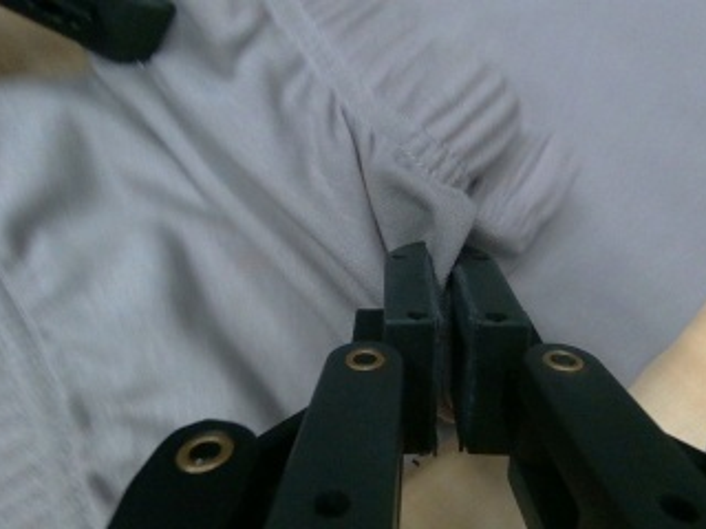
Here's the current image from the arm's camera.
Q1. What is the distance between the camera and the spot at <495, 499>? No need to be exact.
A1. 11 centimetres

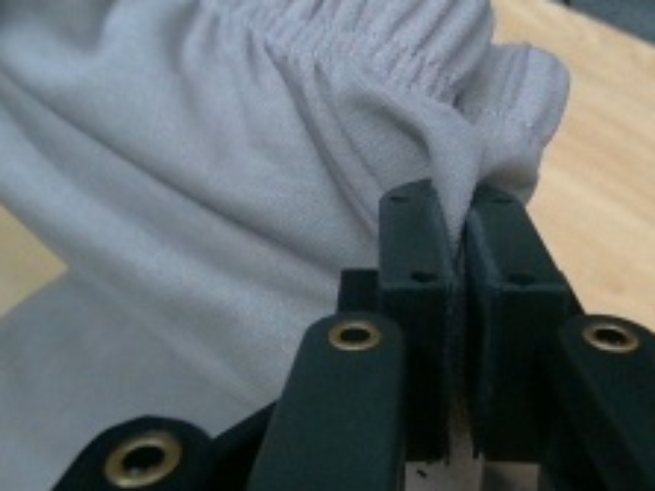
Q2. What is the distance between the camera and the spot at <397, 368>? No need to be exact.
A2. 7 centimetres

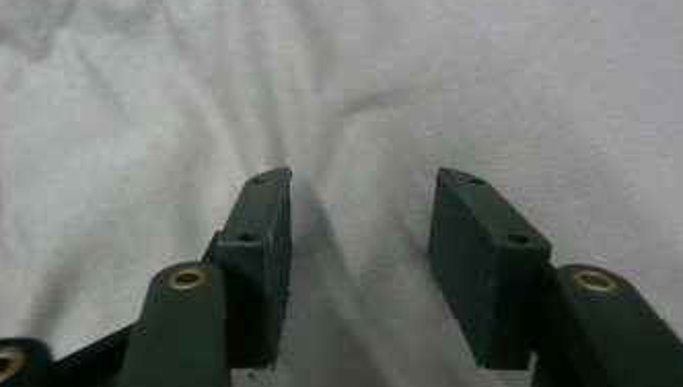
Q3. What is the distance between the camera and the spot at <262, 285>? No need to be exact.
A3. 7 centimetres

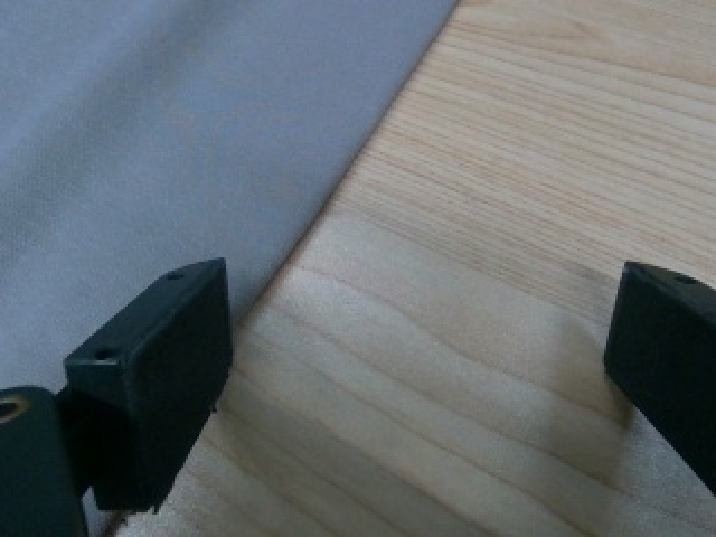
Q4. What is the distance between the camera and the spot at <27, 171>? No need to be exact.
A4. 12 centimetres

